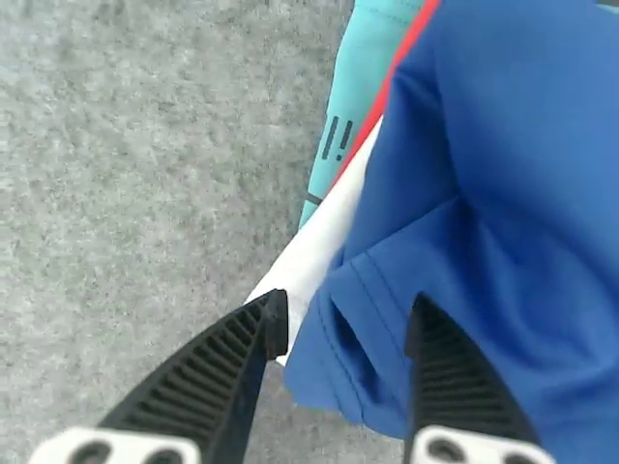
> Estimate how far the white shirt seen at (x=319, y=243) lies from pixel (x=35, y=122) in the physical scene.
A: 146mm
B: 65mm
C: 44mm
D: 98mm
A
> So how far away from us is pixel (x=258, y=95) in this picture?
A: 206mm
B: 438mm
A
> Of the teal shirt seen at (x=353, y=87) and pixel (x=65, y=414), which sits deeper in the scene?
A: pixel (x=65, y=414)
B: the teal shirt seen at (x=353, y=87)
A
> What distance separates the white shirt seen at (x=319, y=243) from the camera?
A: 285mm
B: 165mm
B
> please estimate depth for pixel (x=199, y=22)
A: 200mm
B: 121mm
A
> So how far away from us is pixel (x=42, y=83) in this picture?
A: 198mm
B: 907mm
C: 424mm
A
